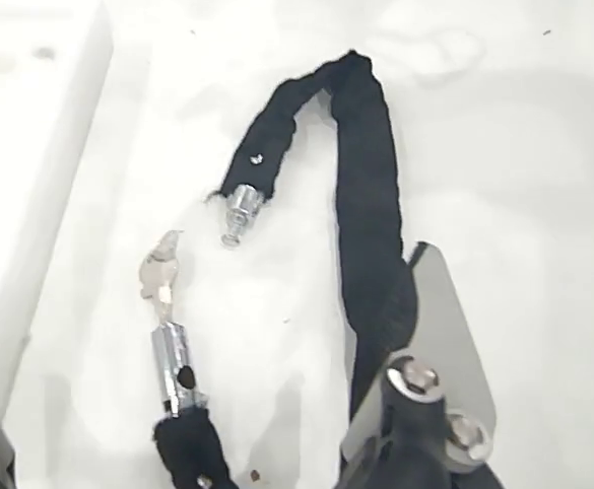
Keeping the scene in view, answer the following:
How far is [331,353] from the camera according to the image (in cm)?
25.5

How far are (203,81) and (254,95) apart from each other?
0.124ft

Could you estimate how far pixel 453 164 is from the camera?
324 millimetres

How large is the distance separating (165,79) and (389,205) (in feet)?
0.58

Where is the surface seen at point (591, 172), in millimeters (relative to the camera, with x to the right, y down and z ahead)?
(175, -44, 335)

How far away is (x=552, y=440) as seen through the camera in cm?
25.2

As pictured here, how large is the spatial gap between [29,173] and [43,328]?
85 millimetres

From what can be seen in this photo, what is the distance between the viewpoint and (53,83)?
0.895ft

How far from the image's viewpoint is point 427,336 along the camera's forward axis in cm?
10.3

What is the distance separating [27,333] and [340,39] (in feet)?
0.97

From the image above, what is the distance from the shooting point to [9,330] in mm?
217

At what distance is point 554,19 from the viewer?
404 mm

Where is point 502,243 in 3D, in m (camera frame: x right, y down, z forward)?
(0.111, -0.001, 0.300)

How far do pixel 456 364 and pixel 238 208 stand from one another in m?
0.19

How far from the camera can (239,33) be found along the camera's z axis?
0.36 meters

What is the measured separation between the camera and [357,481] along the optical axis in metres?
0.08

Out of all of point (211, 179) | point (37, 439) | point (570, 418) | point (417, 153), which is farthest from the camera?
point (417, 153)

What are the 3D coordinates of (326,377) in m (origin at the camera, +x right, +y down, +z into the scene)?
(0.014, 0.065, 0.249)

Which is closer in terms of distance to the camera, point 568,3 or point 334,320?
point 334,320

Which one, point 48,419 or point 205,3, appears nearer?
point 48,419

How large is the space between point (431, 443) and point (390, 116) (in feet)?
0.92

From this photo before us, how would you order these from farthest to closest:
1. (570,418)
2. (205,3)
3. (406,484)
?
1. (205,3)
2. (570,418)
3. (406,484)

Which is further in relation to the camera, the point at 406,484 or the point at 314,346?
the point at 314,346
